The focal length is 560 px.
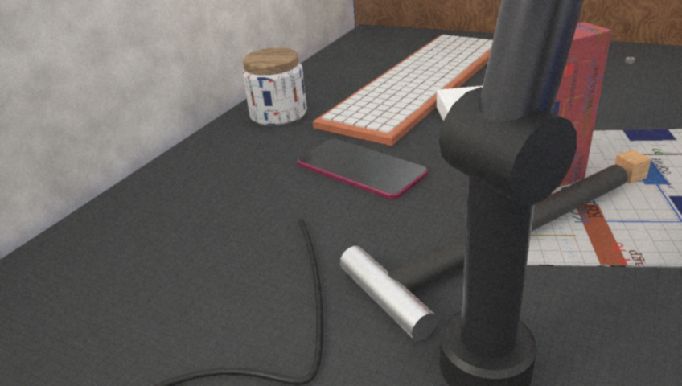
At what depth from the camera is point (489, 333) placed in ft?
1.26

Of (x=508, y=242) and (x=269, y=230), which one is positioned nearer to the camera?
(x=508, y=242)

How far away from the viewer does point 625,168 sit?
2.074ft

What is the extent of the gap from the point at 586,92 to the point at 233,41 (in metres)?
0.56

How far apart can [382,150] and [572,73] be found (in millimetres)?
263

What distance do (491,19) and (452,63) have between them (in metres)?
0.24

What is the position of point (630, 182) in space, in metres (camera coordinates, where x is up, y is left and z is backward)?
(0.012, -0.327, -0.632)

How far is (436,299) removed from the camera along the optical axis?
0.50 meters

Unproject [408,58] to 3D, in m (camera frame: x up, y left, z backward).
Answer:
(0.239, -0.121, -0.995)

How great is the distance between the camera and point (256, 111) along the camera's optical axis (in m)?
0.82

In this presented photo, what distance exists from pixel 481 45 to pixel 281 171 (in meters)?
0.51

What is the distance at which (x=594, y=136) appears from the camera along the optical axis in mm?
732

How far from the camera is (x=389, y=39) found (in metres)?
1.15

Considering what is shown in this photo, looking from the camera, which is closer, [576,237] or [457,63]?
[576,237]

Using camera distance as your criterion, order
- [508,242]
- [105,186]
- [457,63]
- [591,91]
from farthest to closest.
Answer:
[457,63], [105,186], [591,91], [508,242]

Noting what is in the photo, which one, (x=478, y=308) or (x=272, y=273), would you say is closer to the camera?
(x=478, y=308)

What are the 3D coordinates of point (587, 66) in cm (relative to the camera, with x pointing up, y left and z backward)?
(12.8, -24.9, -56.6)

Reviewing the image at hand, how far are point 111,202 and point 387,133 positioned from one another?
1.191ft

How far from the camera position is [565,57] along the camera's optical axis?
296 millimetres

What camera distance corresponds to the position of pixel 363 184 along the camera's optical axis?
2.171 ft

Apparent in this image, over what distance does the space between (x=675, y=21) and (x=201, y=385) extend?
38.91 inches

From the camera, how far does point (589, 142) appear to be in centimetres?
62.2

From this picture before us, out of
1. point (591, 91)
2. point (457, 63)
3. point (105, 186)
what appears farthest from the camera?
point (457, 63)
